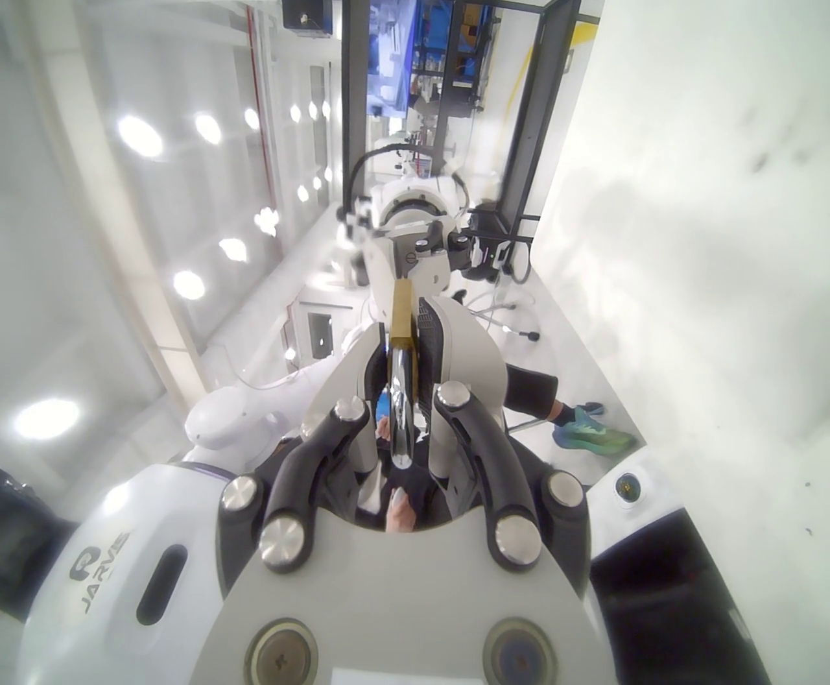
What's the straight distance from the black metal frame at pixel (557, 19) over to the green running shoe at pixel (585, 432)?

It's about 138.5 cm.

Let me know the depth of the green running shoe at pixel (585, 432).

Around 106.9 cm.

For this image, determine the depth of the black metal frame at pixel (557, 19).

Close to 94.7 cm.

